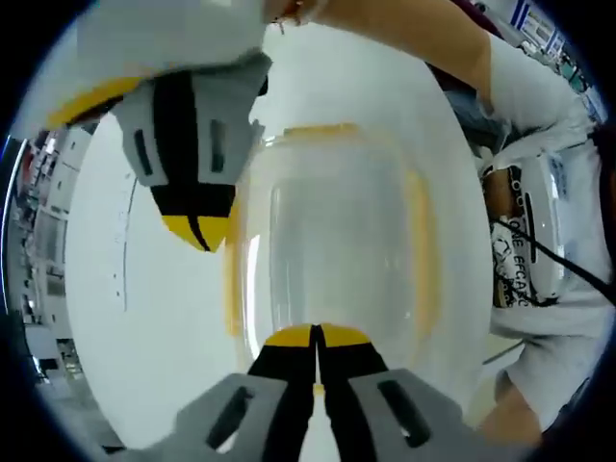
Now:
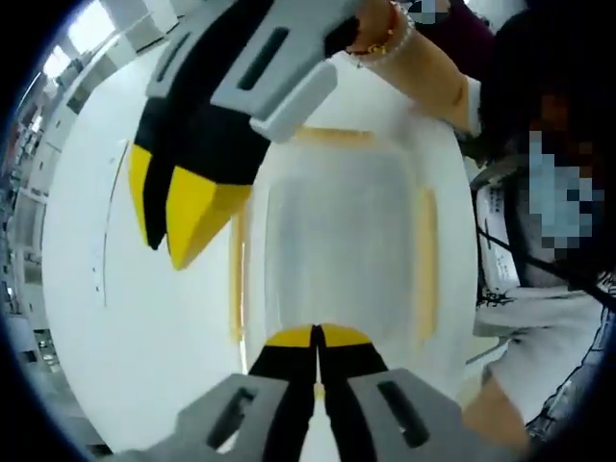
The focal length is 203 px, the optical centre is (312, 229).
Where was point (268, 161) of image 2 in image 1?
[261, 165]
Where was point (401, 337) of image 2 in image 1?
[402, 335]
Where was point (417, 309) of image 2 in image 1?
[418, 305]
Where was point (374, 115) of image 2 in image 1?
[365, 111]
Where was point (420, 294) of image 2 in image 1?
[420, 289]
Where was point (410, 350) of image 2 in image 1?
[412, 350]
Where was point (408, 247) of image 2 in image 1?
[405, 241]
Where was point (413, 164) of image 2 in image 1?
[406, 156]
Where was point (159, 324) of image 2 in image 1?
[165, 324]
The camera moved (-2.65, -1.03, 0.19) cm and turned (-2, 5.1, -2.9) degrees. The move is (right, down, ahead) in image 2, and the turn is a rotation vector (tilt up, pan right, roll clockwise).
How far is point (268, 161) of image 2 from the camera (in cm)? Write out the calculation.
In image 1: (261, 165)
Lens distortion: small
Corrected for the turn = (261, 165) rotated by (2, -5.1, 2.9) degrees = (244, 152)
Disparity in x = 244 - 268 = -24 px
Pixels from centre = 244 - 312 = -68 px
Depth = (focal length * move right - pixels from centre * move ahead) / disparity = (203 * (-2.65) - (-68) * 0.19) / (-24) = (-537.95 - (-12.92)) / (-24) = -525.03 / (-24) = 21.9 cm
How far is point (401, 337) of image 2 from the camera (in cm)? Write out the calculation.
In image 1: (402, 335)
Lens distortion: too large to triangulate
Depth by eye: about 18.8 cm
